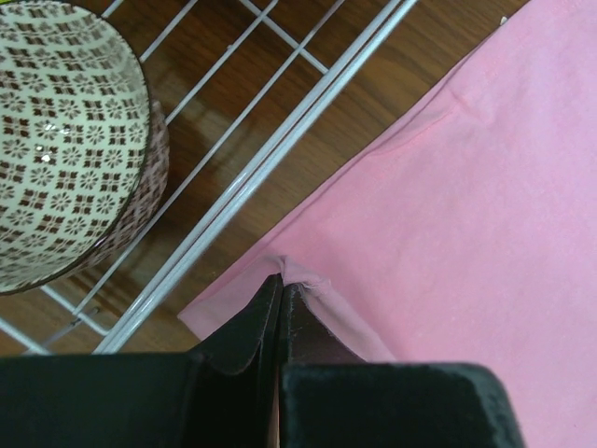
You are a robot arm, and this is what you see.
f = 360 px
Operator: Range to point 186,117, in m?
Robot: 0.217 metres.
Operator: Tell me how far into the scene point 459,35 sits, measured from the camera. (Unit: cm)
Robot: 23.6 centimetres.
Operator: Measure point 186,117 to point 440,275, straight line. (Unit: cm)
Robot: 18.7 centimetres.
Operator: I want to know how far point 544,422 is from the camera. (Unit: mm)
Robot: 240 millimetres.
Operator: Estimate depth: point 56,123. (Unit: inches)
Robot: 7.2 inches.
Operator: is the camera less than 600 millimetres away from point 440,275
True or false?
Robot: True.
